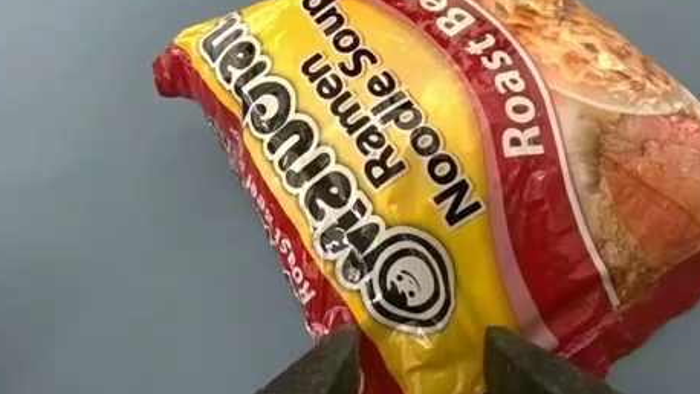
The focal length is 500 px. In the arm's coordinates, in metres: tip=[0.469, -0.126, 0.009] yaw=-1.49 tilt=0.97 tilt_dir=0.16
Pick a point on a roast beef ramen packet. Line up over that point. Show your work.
Roast beef ramen packet: pixel (480, 197)
Where the gripper would land: (423, 347)
Error right in the image ~ 0.014 m
Error up in the image ~ 0.023 m
Image right, in the arm's axes = (cos(yaw), sin(yaw)) = (cos(-1.49), sin(-1.49)) = (0.081, -0.997)
Image up, in the arm's axes = (-sin(yaw), cos(yaw)) = (0.997, 0.081)
Move = error right * image right + error up * image up = 0.014 * (0.081, -0.997) + 0.023 * (0.997, 0.081) = (0.024, -0.012) m
Target = tip + move = (0.469, -0.126) + (0.024, -0.012) = (0.493, -0.138) m
Distance to move = sqrt(0.024**2 + (-0.012)**2) = 0.027 m
Lined up before the move (within 0.02 m)? 0.027 >= 0.02, so no
